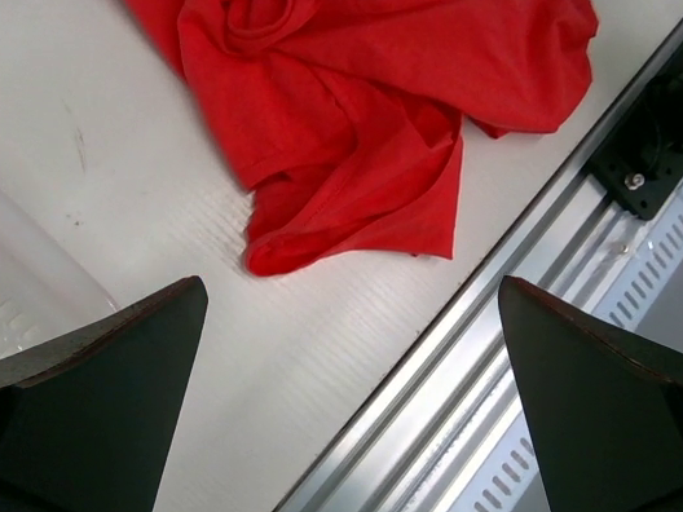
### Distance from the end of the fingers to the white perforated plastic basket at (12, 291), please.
0.222 m

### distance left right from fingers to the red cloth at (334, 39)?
0.012 m left

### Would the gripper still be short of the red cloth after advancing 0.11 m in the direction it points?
yep

